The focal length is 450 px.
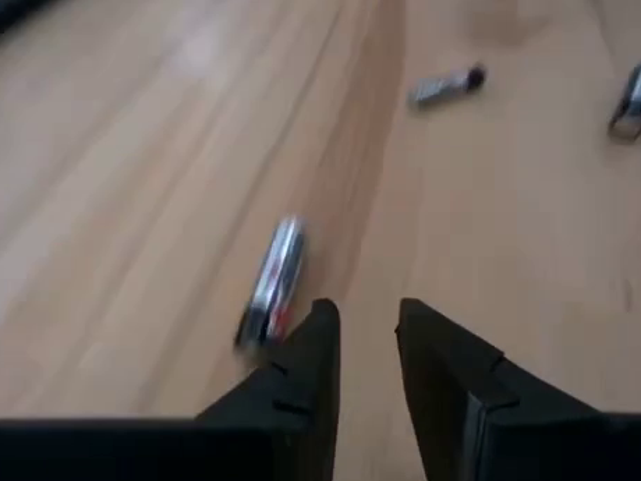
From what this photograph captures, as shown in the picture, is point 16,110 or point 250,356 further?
point 16,110

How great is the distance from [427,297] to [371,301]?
19mm

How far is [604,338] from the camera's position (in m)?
0.142

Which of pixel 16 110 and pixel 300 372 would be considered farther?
pixel 16 110

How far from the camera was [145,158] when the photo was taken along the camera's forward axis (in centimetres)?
21.5

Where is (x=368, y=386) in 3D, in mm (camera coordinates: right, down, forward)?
(14, 44, 136)

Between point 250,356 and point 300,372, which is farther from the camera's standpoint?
point 250,356

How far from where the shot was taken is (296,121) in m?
0.228

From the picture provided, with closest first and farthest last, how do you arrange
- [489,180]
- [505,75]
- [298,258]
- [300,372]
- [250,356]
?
[300,372] < [250,356] < [298,258] < [489,180] < [505,75]

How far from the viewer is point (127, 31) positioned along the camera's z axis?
311 mm

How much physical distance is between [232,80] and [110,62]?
8.7 cm

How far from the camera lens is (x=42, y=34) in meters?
0.316

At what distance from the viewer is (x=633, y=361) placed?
0.136 meters

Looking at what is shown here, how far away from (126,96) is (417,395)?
0.781 feet

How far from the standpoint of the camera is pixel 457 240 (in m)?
0.171

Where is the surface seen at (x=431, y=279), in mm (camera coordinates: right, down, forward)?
(39, 14, 160)

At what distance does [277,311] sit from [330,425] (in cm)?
7.1

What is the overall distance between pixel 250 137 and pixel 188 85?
2.59 inches

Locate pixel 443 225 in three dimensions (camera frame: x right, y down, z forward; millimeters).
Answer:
(48, -6, 177)

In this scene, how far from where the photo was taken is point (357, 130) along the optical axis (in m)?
0.220

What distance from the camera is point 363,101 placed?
237 millimetres

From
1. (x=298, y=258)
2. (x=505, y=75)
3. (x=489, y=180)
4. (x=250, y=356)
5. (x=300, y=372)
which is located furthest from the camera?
(x=505, y=75)

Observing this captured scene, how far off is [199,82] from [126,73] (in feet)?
0.167
